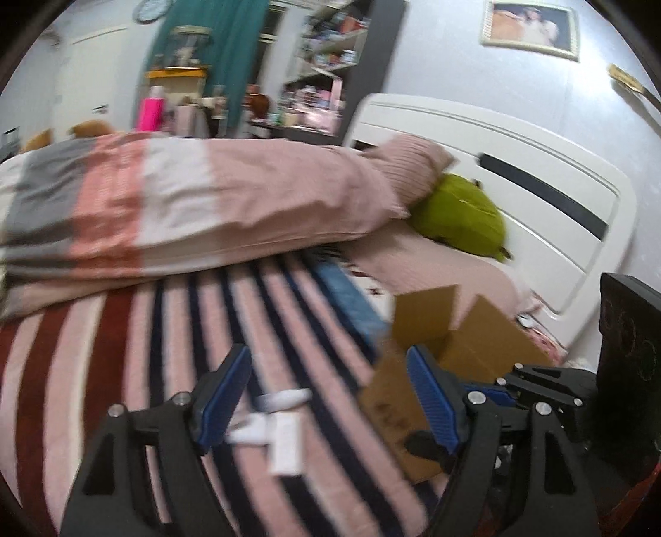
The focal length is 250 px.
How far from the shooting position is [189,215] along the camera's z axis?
0.42 metres

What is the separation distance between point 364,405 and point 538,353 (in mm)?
244

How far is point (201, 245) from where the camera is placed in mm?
437

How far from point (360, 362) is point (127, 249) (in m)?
0.46

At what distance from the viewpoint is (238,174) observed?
1.615 ft

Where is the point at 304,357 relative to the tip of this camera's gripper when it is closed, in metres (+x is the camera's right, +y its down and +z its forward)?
(-0.039, 0.086, 0.247)

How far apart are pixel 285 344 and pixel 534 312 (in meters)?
0.71

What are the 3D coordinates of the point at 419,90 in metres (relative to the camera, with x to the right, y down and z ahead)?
(0.495, -1.047, 1.047)

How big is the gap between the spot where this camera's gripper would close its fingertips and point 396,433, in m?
0.21

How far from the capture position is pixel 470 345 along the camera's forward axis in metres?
0.31

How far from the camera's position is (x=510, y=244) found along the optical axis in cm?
65.7

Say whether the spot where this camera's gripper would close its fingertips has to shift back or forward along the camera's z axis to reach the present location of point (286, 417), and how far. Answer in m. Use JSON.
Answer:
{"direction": "forward", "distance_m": 0.144}

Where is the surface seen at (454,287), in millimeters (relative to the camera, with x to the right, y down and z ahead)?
(172, 10, 318)

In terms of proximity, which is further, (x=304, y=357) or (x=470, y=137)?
(x=470, y=137)

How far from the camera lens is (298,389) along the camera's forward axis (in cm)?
32.7

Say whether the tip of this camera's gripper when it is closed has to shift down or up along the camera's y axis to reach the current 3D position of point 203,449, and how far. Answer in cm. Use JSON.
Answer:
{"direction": "down", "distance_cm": 1.8}

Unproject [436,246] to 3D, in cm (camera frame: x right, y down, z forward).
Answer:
(31.5, -9.8, 69.6)

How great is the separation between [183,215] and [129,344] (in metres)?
0.25

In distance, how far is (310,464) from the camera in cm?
23.8

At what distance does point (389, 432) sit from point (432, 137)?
107.2 centimetres

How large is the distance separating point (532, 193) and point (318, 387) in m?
0.82

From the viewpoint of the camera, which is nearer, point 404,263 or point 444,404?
point 444,404

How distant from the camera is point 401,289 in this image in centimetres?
54.8

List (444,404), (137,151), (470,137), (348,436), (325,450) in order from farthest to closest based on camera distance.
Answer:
1. (470,137)
2. (137,151)
3. (348,436)
4. (325,450)
5. (444,404)

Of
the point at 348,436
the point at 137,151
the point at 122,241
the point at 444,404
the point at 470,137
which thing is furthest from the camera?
the point at 470,137

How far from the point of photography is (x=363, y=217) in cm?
58.0

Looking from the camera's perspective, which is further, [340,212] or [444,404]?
[340,212]
